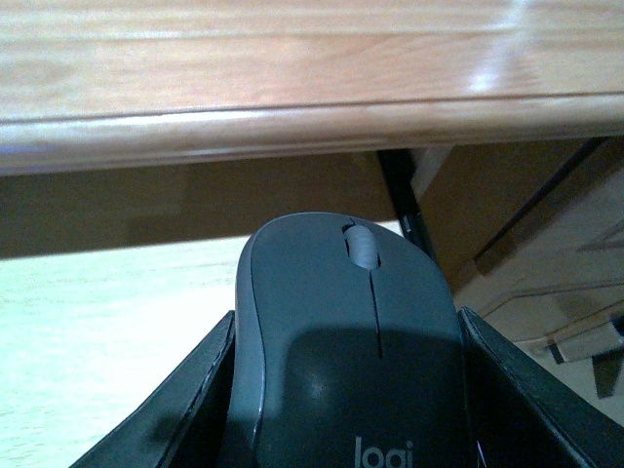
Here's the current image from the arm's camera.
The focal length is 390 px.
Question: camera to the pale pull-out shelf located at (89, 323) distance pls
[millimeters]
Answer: 171 mm

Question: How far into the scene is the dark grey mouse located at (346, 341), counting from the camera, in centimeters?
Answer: 8 cm

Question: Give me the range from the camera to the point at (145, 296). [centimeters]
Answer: 18 cm

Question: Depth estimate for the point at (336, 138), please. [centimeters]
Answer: 14 cm

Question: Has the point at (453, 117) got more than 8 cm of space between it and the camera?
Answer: yes

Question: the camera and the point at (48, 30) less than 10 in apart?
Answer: yes

